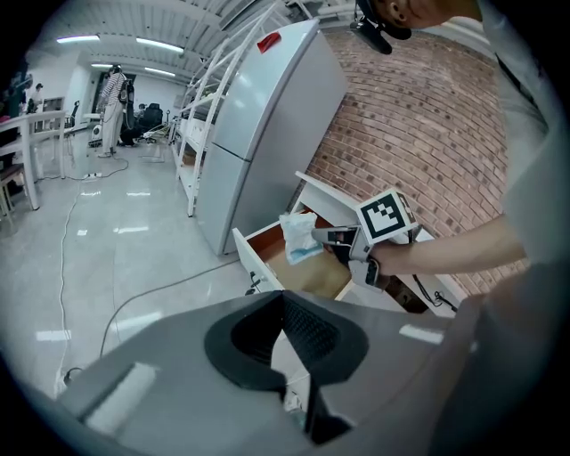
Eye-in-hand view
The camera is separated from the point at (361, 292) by 69.3 cm.
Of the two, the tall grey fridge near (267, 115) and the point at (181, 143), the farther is the point at (181, 143).
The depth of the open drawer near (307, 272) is 43.7 cm.
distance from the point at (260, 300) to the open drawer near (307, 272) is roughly 38.0 cm
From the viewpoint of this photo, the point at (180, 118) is 223.7 cm away.
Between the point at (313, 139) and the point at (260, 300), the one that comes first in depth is the point at (260, 300).
